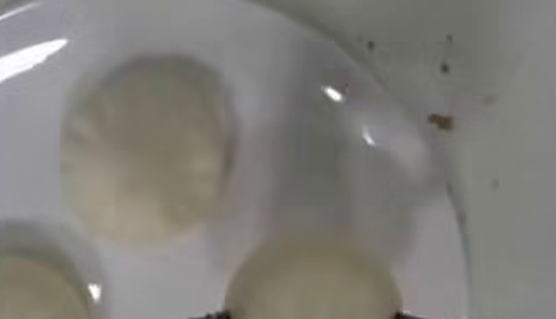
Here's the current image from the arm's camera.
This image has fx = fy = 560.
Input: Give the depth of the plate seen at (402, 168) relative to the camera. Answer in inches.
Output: 11.6 in
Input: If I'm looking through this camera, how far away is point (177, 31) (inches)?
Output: 11.0 in
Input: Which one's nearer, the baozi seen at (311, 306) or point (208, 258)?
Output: the baozi seen at (311, 306)
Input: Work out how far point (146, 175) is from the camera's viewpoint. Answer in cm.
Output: 26.6 cm
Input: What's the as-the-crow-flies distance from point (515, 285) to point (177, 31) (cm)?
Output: 23.6 cm
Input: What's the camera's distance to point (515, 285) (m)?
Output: 0.322 m
